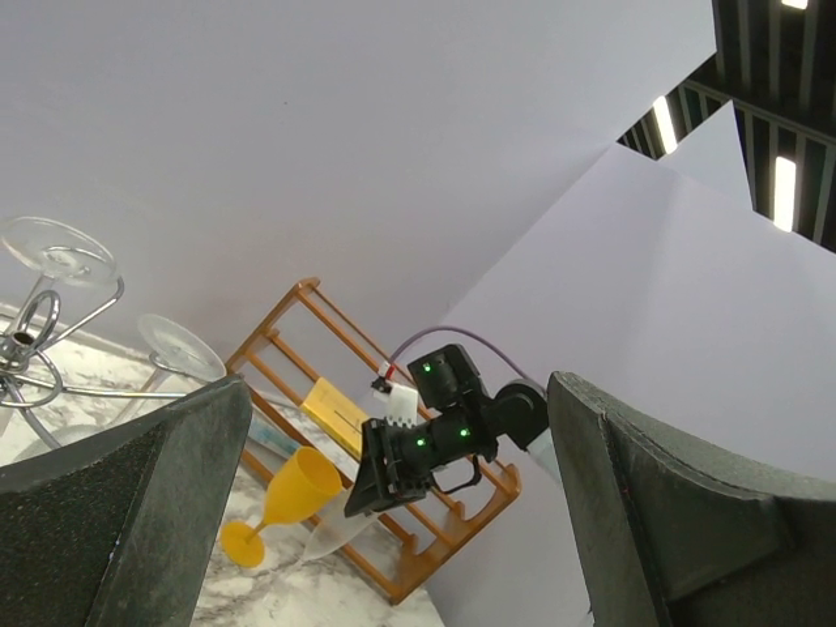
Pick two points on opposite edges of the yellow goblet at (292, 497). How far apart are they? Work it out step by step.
Actual size ≈ 18.3 cm
Endpoints: (231, 559), (329, 461)
Size in the image = √((329 − 231)² + (559 − 461)²) = 139 px
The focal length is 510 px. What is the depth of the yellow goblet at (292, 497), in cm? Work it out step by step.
Depth = focal length × actual size ÷ size in the image = 510 × 18.3 ÷ 139 = 67.1 cm
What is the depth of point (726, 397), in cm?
84.1
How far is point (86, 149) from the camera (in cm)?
67.6
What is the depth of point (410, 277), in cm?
112.3
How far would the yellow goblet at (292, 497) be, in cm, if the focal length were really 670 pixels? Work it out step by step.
Depth = focal length × actual size ÷ size in the image = 670 × 18.3 ÷ 139 = 88.2 cm
